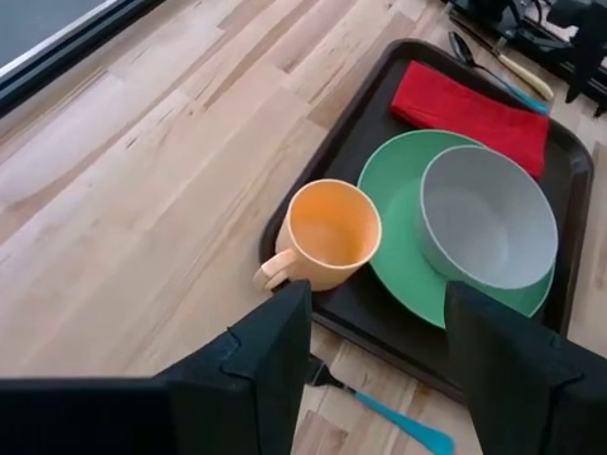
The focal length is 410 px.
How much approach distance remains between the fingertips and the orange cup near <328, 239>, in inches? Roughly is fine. Roughly 12 in ahead of the tips.
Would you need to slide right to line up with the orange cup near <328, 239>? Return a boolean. false
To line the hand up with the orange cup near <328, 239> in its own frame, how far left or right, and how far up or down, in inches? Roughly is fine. It's 1 in to the left and 4 in down in the gripper's frame.
